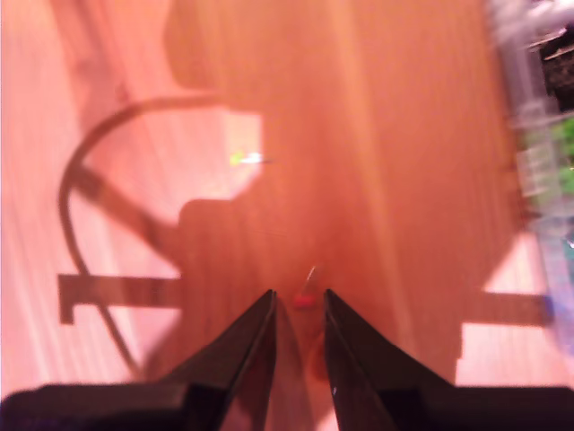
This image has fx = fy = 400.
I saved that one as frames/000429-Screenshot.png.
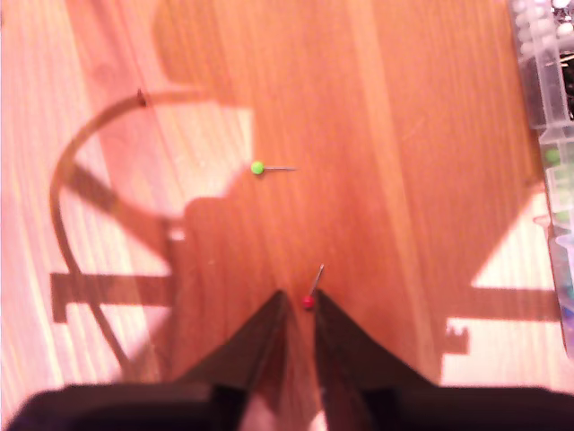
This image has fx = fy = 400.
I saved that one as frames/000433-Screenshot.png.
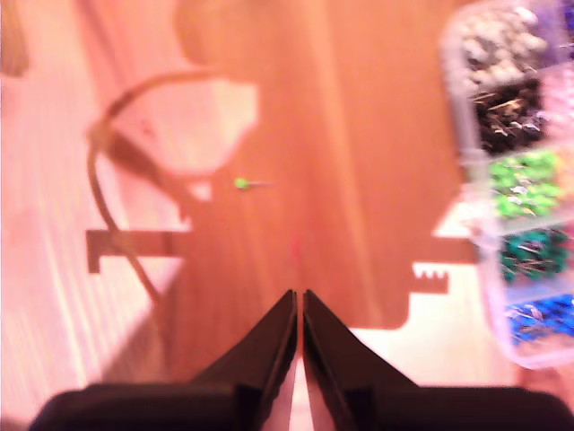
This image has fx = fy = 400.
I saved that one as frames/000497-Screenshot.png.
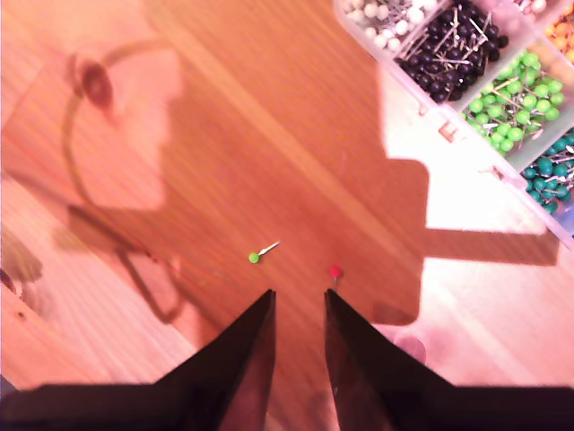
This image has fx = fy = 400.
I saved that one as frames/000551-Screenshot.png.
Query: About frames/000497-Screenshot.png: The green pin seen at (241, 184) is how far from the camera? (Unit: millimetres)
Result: 159mm
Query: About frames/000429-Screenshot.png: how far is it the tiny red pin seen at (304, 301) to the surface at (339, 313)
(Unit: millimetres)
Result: 25mm
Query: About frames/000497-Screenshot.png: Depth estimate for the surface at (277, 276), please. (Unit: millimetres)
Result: 165mm
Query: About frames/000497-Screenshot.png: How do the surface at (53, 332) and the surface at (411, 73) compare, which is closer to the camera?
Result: the surface at (411, 73)
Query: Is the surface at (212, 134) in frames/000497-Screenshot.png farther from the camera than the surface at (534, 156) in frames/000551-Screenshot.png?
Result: yes
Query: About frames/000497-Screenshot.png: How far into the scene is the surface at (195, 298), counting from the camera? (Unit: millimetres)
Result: 169mm
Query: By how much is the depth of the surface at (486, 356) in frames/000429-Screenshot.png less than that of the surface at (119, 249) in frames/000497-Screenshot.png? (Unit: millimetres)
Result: 37mm
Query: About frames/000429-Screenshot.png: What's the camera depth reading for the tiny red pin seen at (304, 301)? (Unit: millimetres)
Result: 135mm
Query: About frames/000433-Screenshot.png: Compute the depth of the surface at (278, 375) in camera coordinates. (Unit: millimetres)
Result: 113mm
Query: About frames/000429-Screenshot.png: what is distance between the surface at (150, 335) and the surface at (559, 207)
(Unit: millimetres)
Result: 133mm
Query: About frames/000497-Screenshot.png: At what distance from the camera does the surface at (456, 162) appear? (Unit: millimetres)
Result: 154mm
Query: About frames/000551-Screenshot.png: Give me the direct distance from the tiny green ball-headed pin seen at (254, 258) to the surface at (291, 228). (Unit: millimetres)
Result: 18mm
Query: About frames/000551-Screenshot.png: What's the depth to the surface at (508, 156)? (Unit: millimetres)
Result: 123mm
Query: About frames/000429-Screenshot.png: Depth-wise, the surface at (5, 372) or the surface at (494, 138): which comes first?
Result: the surface at (494, 138)
